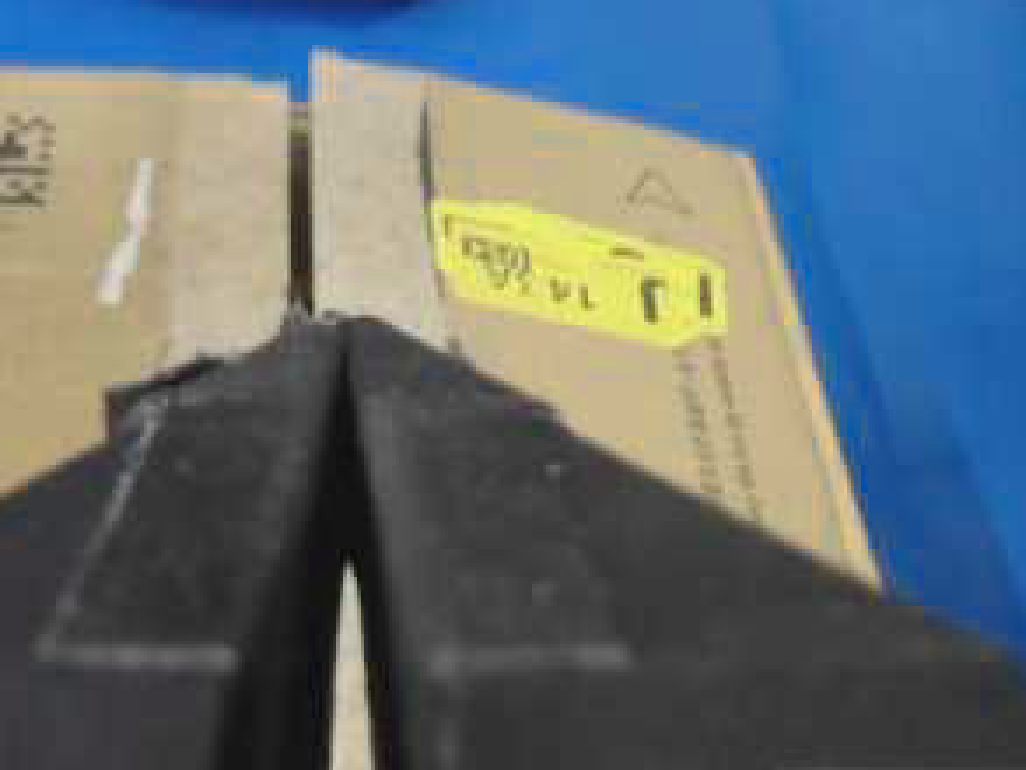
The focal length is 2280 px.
Prompt: What's the range from the camera to the yellow sticker located at x=523, y=260 (mm)?
Response: About 448 mm.

Prompt: The yellow sticker located at x=523, y=260: how long (mm)?
Response: 61 mm end to end.

